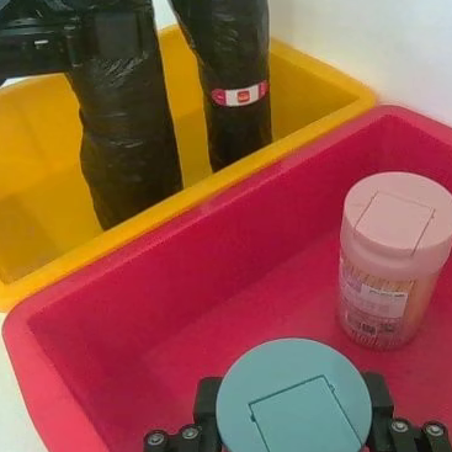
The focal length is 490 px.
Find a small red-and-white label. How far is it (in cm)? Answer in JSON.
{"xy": [228, 97], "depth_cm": 28.8}
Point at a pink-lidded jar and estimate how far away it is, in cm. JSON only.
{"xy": [400, 217], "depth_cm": 20.6}
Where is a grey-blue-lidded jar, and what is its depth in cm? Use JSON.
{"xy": [293, 405], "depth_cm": 14.5}
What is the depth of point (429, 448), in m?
0.135
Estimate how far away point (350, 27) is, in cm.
29.3
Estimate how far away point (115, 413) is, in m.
0.242
